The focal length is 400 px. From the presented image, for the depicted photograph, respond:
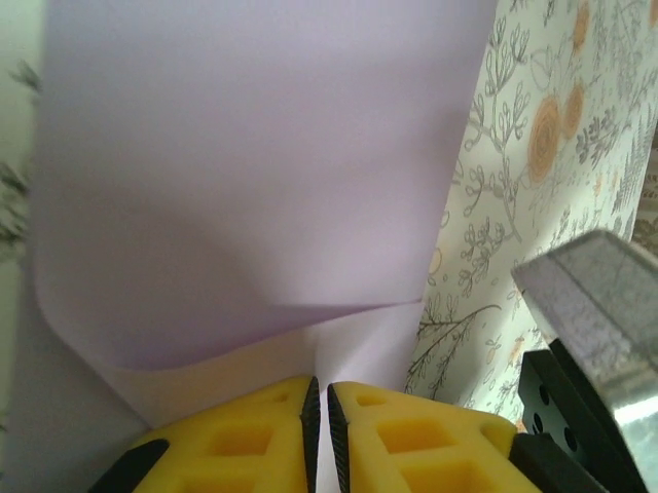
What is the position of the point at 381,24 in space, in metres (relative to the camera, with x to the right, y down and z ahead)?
(0.011, -0.049, 0.087)

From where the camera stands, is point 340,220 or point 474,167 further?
point 474,167

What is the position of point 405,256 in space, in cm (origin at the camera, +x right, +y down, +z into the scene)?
(2.1, 0.3, 11.5)

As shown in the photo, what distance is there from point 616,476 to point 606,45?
22.0cm

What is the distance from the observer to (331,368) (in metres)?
0.101

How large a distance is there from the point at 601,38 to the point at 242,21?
0.741 feet

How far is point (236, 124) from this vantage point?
68 millimetres

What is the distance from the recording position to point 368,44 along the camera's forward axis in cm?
8.6

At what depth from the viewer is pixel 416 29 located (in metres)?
0.096

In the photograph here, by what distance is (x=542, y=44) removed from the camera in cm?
15.4

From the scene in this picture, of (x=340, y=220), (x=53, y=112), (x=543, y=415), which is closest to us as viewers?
(x=53, y=112)

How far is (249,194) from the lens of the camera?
2.88 inches

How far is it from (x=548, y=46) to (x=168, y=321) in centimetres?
17.4

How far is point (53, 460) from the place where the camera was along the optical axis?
0.058 meters

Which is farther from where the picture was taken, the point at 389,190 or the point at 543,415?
the point at 543,415

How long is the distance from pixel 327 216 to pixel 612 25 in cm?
23.3

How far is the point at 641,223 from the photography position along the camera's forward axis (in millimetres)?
511

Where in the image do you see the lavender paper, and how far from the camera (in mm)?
(247,176), 72 mm
